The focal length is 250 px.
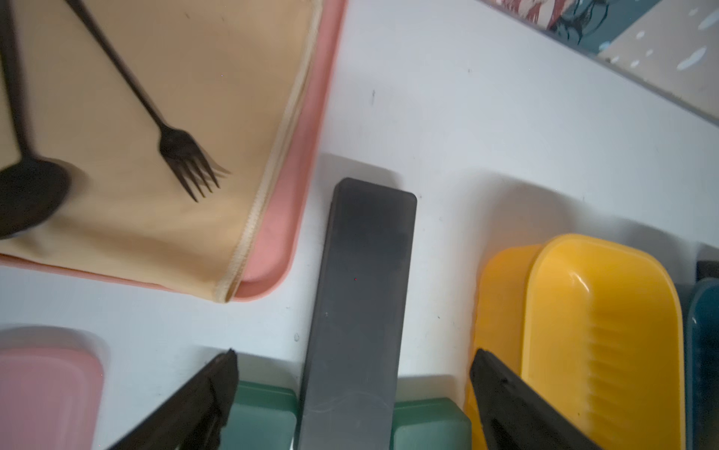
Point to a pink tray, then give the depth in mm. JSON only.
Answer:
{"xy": [296, 156], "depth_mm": 210}

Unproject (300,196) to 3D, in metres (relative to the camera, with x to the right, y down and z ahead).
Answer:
(-0.045, -0.018, 0.208)

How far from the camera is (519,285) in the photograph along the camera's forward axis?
0.620 feet

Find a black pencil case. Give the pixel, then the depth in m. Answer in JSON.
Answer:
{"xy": [361, 311], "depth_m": 0.193}

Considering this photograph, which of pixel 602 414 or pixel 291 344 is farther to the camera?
pixel 602 414

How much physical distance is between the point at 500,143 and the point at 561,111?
0.100 meters

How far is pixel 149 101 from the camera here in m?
0.184

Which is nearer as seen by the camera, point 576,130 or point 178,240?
point 178,240

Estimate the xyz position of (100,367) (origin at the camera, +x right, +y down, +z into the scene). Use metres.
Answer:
(-0.168, 0.091, 0.165)

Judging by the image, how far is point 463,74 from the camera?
0.865 feet

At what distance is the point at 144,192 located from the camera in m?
0.177

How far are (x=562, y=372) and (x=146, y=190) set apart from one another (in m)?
0.396

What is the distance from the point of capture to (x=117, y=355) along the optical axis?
169 millimetres

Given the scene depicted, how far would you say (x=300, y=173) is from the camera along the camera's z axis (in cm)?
21.0

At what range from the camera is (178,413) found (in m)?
0.065

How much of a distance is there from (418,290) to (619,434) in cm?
20.6

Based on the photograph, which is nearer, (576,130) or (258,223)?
(258,223)

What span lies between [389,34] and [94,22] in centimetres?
23.3

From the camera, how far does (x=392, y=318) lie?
0.199 metres
